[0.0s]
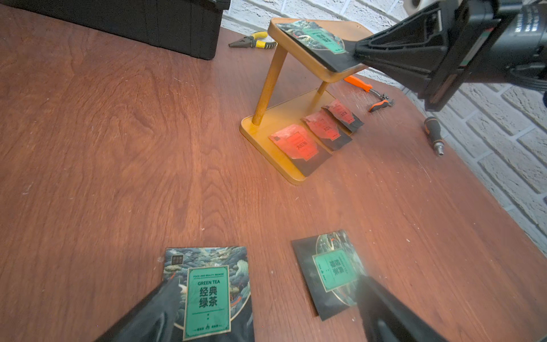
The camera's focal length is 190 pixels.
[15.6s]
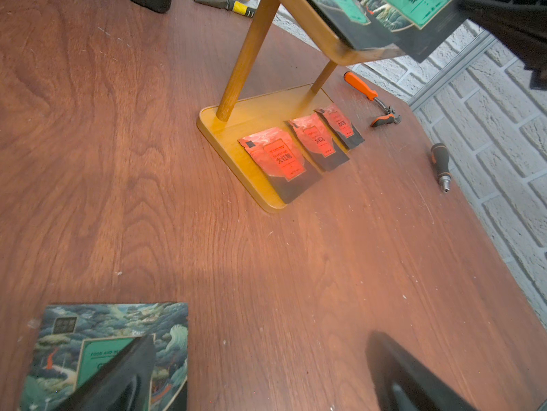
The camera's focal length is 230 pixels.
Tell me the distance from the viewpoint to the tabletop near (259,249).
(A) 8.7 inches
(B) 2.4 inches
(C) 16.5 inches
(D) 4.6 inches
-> A
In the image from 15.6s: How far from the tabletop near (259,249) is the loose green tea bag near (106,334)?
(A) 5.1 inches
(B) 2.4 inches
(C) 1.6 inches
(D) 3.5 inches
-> A
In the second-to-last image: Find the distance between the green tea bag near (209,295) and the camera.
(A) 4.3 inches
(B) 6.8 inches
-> B
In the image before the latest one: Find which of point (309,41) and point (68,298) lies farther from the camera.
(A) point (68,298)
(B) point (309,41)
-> B
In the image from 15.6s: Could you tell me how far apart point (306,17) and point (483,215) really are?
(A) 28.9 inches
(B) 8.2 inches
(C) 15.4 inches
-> A
